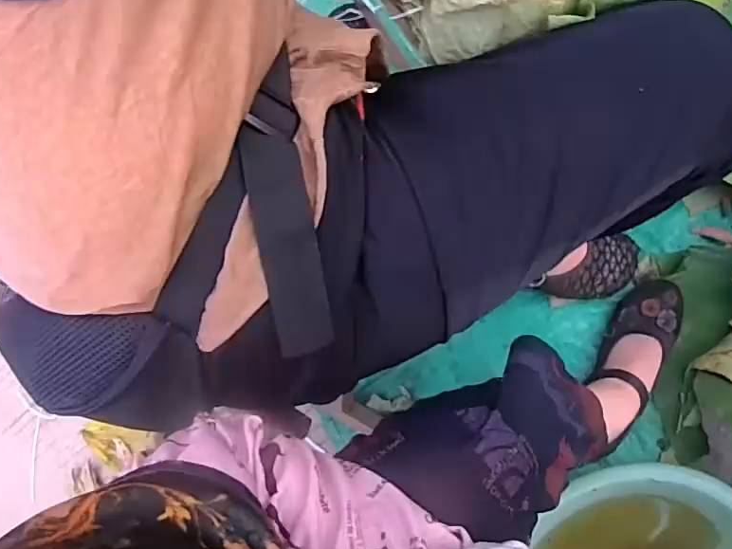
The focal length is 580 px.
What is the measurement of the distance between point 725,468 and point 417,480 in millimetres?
435

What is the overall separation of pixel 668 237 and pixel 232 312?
586mm

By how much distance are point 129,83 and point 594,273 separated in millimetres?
580

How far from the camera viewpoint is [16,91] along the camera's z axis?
226 millimetres

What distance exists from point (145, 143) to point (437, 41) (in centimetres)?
22.9

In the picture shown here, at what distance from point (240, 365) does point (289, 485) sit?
82mm

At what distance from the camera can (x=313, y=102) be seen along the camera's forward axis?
31.6 centimetres

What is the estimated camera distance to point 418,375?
2.479 ft

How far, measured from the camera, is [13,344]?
14.13 inches

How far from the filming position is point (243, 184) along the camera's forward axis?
0.300 m

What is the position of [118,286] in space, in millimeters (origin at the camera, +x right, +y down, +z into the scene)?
(-128, 7, 283)

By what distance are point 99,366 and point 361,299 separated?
163mm

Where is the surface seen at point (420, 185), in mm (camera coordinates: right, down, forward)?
(32, -51, 331)

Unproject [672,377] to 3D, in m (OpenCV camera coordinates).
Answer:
(0.368, 0.127, 0.623)

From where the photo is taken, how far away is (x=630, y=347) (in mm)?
613

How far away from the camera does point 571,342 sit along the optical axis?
68.7 centimetres

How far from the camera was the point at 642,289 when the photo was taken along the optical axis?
0.654 metres

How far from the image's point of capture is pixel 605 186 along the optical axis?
32.7cm
